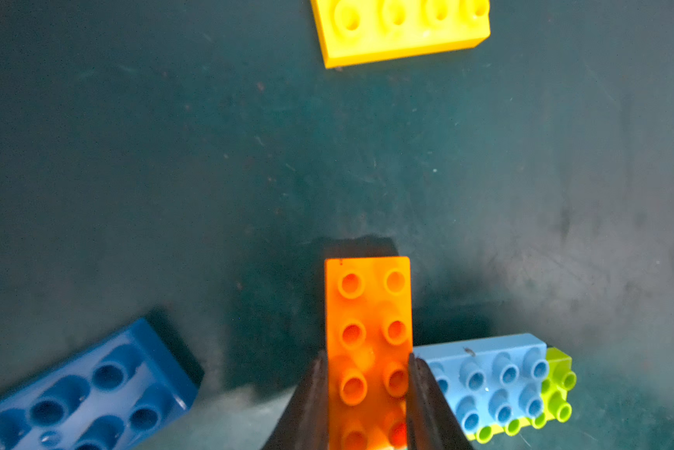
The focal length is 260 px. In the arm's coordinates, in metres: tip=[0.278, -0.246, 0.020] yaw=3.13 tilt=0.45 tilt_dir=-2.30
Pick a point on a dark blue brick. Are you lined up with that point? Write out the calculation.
Dark blue brick: pixel (92, 401)
Where the gripper would land: (371, 377)
Gap right in the picture ≈ -0.081 m
Gap up in the picture ≈ 0.008 m, after correcting for the viewing angle (in raw pixels, the point is below the landing spot)
Picture right, in the arm's axes = (cos(yaw), sin(yaw)) = (cos(3.13), sin(3.13)) = (-1.000, 0.012)
Picture up, in the arm's axes = (-sin(yaw), cos(yaw)) = (-0.012, -1.000)
Move = gap right × picture right + gap up × picture up = -0.081 × (-1.000, 0.012) + 0.008 × (-0.012, -1.000) = (0.081, -0.009) m
New position = tip + move = (0.278, -0.246) + (0.081, -0.009) = (0.359, -0.255) m
Distance to move = √(0.081² + (-0.009)²) = 0.081 m
Lined up (within 0.02 m)? 0.081 ≥ 0.02, so no
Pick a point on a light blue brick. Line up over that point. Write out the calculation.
Light blue brick: pixel (491, 372)
Where the gripper would land: (371, 377)
Gap right in the picture ≈ 0.047 m
Gap up in the picture ≈ -0.003 m
Picture right, in the arm's axes = (cos(yaw), sin(yaw)) = (cos(3.13), sin(3.13)) = (-1.000, 0.012)
Picture up, in the arm's axes = (-sin(yaw), cos(yaw)) = (-0.012, -1.000)
Move = gap right × picture right + gap up × picture up = 0.047 × (-1.000, 0.012) + (-0.003) × (-0.012, -1.000) = (-0.047, 0.004) m
New position = tip + move = (0.278, -0.246) + (-0.047, 0.004) = (0.231, -0.242) m
Distance to move = √((-0.047)² + 0.004²) = 0.047 m
Already lined up (within 0.02 m)? 0.047 ≥ 0.02, so no
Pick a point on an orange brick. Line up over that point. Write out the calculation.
Orange brick: pixel (370, 325)
Where the gripper would land: (371, 377)
Gap right in the picture ≈ -0.001 m
Gap up in the picture ≈ 0.021 m
Picture right, in the arm's axes = (cos(yaw), sin(yaw)) = (cos(3.13), sin(3.13)) = (-1.000, 0.012)
Picture up, in the arm's axes = (-sin(yaw), cos(yaw)) = (-0.012, -1.000)
Move = gap right × picture right + gap up × picture up = -0.001 × (-1.000, 0.012) + 0.021 × (-0.012, -1.000) = (0.001, -0.021) m
New position = tip + move = (0.278, -0.246) + (0.001, -0.021) = (0.279, -0.267) m
Distance to move = √(0.001² + (-0.021)²) = 0.021 m
Already lined up (within 0.02 m)? 0.021 ≥ 0.02, so no
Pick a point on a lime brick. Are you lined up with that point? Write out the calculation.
Lime brick: pixel (560, 385)
Where the gripper would land: (371, 377)
Gap right in the picture ≈ 0.087 m
Gap up in the picture ≈ -0.019 m
Picture right, in the arm's axes = (cos(yaw), sin(yaw)) = (cos(3.13), sin(3.13)) = (-1.000, 0.012)
Picture up, in the arm's axes = (-sin(yaw), cos(yaw)) = (-0.012, -1.000)
Move = gap right × picture right + gap up × picture up = 0.087 × (-1.000, 0.012) + (-0.019) × (-0.012, -1.000) = (-0.087, 0.020) m
New position = tip + move = (0.278, -0.246) + (-0.087, 0.020) = (0.191, -0.226) m
Distance to move = √((-0.087)² + 0.020²) = 0.089 m
Lined up (within 0.02 m)? 0.089 ≥ 0.02, so no
